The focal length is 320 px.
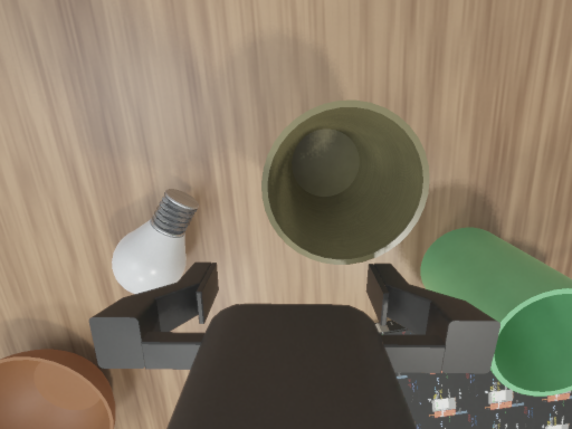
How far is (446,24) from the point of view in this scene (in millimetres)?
215

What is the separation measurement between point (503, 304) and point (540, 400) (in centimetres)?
19.8

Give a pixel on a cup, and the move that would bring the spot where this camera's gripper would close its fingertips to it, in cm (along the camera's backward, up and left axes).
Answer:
[345,182], offset (-8.9, 5.5, -4.3)

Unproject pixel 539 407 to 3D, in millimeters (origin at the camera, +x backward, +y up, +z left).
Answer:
(-290, -176, -231)

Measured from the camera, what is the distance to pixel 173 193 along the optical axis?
22.3cm

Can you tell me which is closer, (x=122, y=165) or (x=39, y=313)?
(x=122, y=165)

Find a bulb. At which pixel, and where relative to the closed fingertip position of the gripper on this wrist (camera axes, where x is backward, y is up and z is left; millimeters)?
(155, 246), offset (-64, 8, 93)

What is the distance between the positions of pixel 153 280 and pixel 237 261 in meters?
0.070

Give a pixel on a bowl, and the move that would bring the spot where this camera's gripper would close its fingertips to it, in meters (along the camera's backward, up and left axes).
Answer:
(54, 392), offset (-0.152, -0.142, 0.227)

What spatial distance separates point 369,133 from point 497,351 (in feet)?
0.563

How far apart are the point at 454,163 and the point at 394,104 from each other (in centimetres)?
6.5

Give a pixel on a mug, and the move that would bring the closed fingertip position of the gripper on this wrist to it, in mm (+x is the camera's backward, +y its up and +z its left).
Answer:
(503, 293), offset (-25, -14, -120)

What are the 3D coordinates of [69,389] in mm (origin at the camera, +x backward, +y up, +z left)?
(-304, -168, 208)

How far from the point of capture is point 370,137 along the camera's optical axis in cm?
19.4

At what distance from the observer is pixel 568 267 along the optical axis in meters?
0.265

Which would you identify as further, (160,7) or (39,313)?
(39,313)

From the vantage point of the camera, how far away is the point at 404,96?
22.8 cm

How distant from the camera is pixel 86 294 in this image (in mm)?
279

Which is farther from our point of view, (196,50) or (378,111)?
(196,50)

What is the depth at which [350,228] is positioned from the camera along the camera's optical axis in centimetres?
19.3

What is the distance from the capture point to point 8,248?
0.876ft
